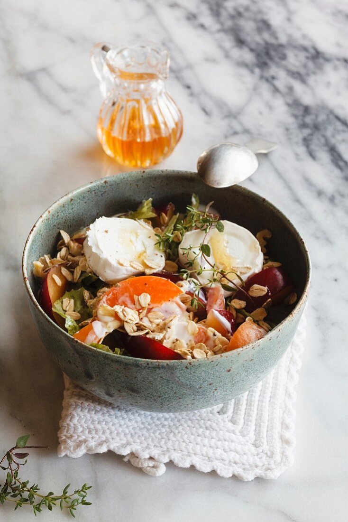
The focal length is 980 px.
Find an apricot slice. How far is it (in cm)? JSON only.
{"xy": [140, 287], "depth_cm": 56.2}
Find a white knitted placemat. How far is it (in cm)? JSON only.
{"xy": [193, 433], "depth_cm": 55.1}
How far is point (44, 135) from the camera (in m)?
0.76
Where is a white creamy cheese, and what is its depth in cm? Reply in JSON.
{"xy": [224, 252], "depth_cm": 59.8}
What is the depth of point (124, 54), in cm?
72.8
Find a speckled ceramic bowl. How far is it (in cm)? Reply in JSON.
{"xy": [181, 372], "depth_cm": 50.6}
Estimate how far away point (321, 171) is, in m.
0.74
